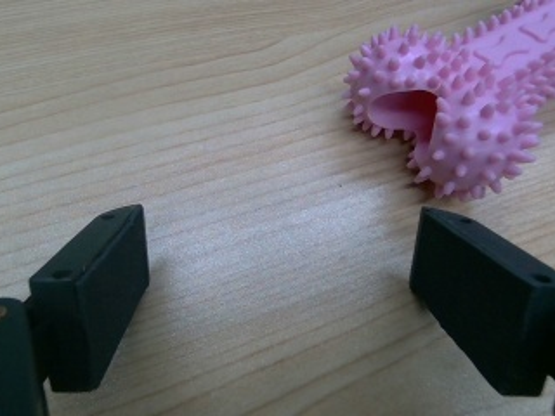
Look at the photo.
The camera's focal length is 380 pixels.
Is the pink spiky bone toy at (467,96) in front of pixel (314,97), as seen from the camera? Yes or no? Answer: Yes
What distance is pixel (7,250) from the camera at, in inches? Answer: Close to 4.0 in.
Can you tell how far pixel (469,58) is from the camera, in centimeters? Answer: 11.3 cm.
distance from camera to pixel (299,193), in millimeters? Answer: Approximately 119 mm.
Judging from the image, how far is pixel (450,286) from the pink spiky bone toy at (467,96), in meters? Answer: Just about 0.052 m.
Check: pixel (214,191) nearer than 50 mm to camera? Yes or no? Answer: No
